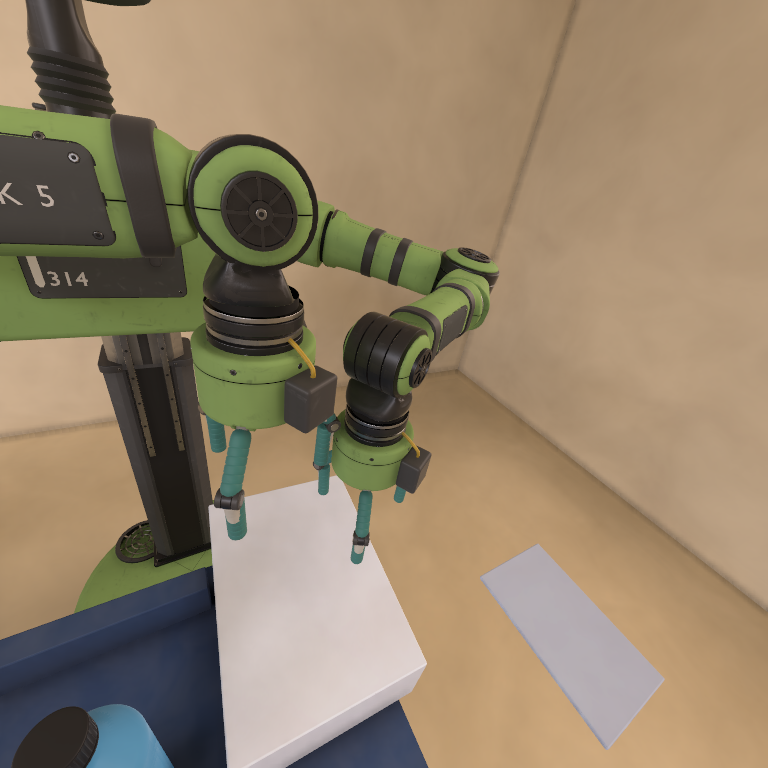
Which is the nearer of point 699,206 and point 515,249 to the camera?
point 699,206

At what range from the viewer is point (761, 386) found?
1.340 meters

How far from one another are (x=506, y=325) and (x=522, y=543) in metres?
1.414

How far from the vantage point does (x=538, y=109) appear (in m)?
1.933

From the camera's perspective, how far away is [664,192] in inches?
59.70

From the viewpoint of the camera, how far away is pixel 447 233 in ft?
6.817

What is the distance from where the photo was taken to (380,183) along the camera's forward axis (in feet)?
5.657

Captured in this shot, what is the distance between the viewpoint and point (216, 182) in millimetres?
160

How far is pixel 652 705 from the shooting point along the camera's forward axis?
3.509 ft

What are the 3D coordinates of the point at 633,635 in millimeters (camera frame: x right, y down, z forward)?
(910, 917, 1241)

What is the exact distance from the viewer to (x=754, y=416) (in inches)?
53.86

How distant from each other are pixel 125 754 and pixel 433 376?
98.95 inches

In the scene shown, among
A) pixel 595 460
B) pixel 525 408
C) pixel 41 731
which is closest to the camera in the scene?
pixel 41 731

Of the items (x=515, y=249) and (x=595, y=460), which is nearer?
(x=595, y=460)

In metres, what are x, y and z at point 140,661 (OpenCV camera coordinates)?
(-0.278, 0.316, 0.388)

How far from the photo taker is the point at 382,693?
0.347 m

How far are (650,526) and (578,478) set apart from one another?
36.8 cm

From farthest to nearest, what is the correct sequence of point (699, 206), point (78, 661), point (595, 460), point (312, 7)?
point (595, 460) → point (699, 206) → point (312, 7) → point (78, 661)

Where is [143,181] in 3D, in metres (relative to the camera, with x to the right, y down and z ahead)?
(-0.108, -0.091, 0.153)

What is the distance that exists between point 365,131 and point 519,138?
995 mm

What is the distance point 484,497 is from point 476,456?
0.294m

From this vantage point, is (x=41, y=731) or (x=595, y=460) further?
(x=595, y=460)

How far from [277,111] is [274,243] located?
1617mm
